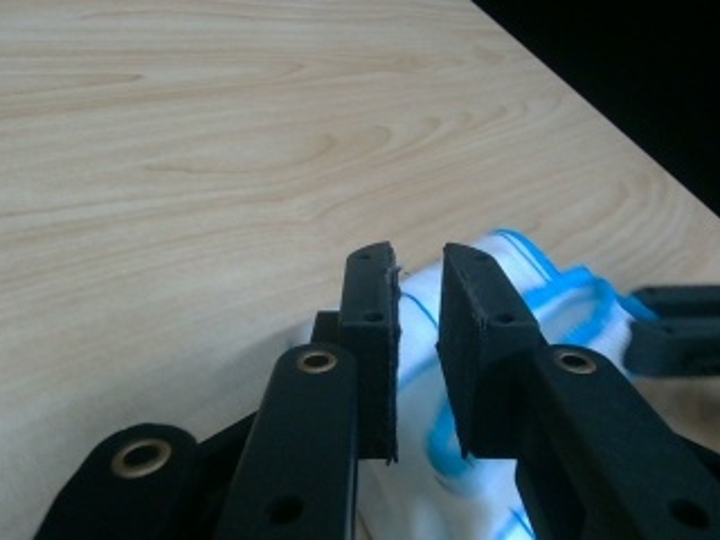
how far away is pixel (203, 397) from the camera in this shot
14.8 centimetres

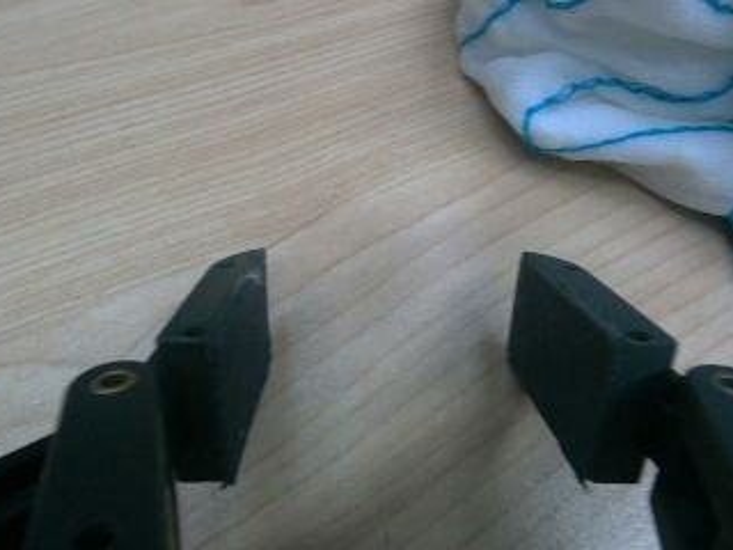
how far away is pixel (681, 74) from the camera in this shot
11.0 centimetres

